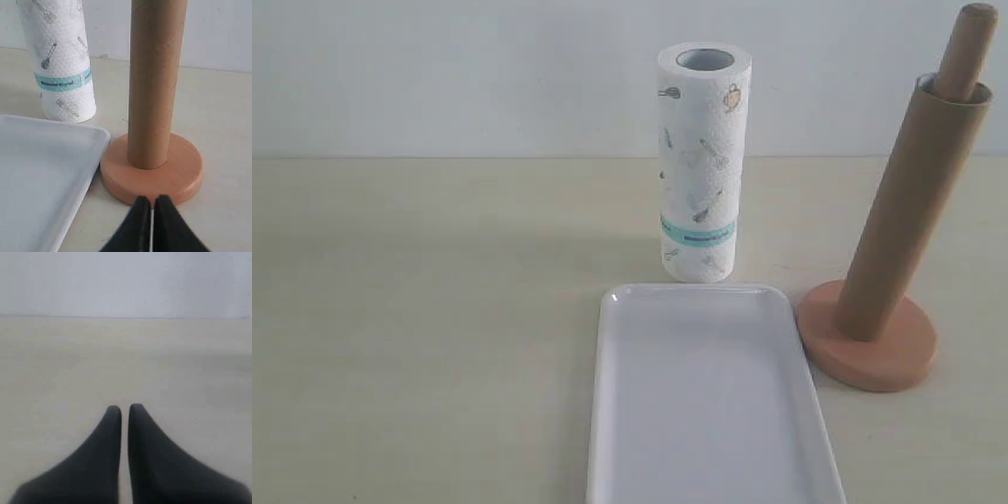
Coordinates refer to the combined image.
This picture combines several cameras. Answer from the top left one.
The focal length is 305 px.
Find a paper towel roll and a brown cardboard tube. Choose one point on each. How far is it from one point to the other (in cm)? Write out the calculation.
Paper towel roll: pixel (60, 59), depth ≈ 40.7 cm
Brown cardboard tube: pixel (153, 80), depth ≈ 30.0 cm
Gap across the image ≈ 13.3 cm
Depth gap = 40.7 - 30.0 = 10.7 cm
Straight-line distance = sqrt(gap across the image^2 + depth gap^2) = sqrt(13.3^2 + 10.7^2) = 17.1 cm
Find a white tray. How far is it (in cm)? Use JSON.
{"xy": [13, 186], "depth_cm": 35.9}
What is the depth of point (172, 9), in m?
0.257
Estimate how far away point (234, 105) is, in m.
0.540
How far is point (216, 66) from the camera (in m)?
0.655
